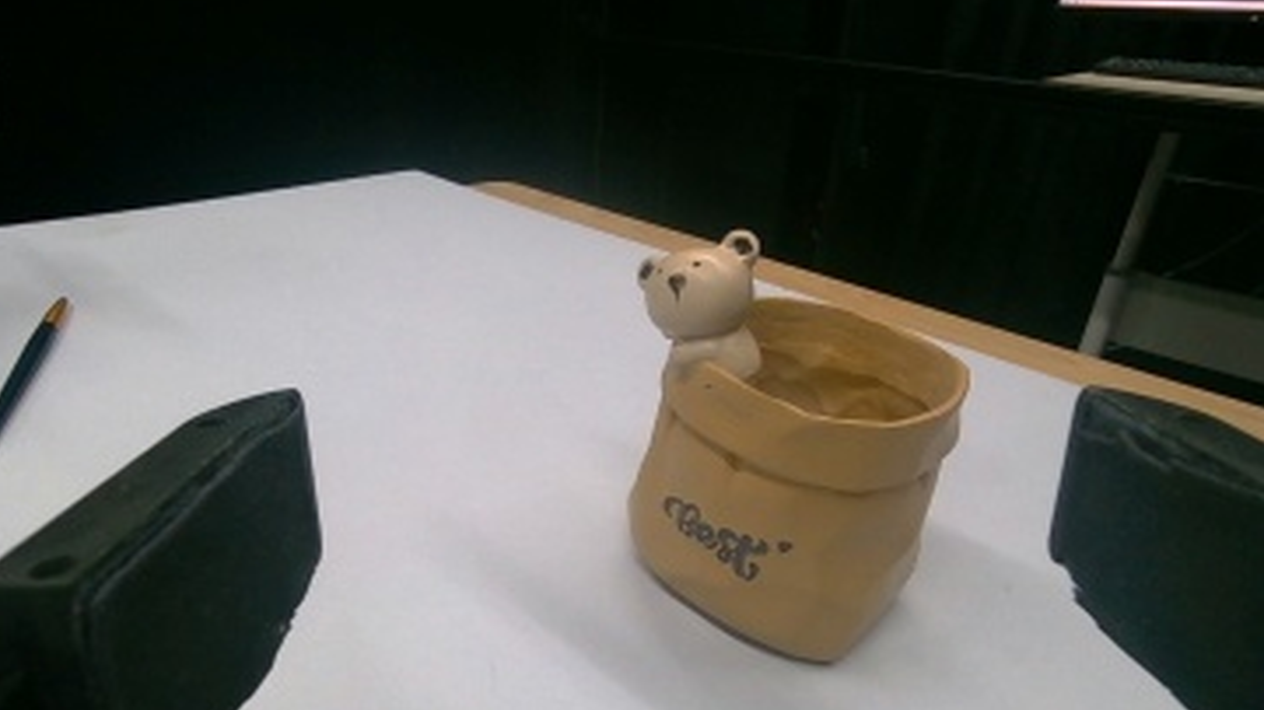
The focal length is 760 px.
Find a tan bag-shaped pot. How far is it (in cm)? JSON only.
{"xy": [779, 494], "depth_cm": 18.4}
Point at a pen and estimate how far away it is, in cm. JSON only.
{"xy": [43, 337], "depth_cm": 34.2}
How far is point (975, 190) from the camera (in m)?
1.676
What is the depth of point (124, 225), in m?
0.506
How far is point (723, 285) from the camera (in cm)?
18.6
